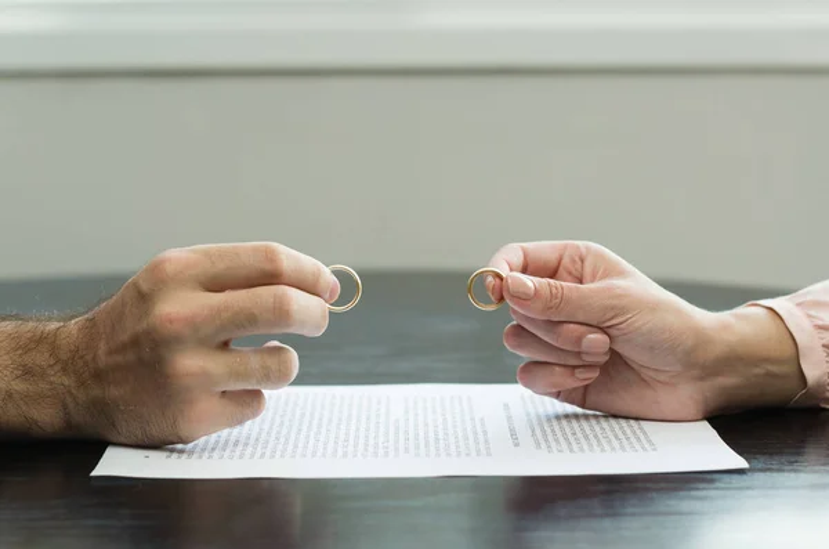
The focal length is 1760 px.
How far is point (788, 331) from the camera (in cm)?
89.2
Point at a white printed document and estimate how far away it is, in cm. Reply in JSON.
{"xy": [430, 440], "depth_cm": 81.2}
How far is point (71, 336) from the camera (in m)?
0.830
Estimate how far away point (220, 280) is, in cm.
78.3
